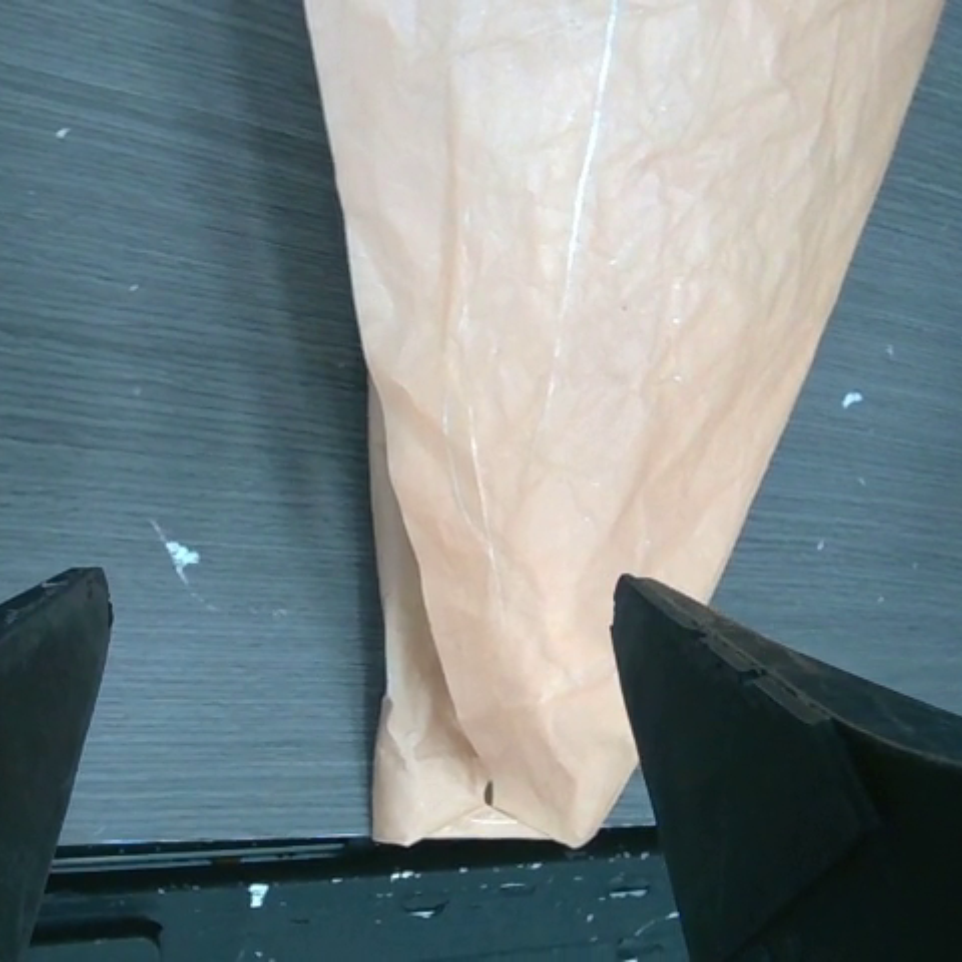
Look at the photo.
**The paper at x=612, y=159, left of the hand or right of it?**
right

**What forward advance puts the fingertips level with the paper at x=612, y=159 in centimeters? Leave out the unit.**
14

